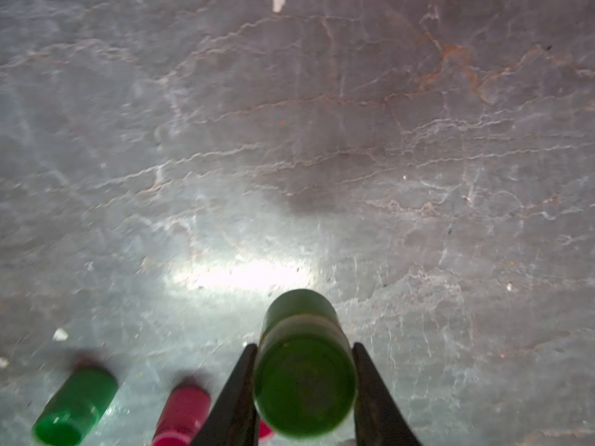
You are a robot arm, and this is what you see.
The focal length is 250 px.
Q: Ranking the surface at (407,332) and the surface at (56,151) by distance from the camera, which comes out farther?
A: surface at (407,332)
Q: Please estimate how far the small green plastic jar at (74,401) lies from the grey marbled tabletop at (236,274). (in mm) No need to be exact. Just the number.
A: 130
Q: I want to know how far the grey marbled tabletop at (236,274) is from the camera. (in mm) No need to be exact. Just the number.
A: 172
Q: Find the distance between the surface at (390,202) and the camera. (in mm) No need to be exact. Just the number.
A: 159
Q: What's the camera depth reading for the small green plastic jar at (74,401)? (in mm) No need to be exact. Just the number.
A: 171
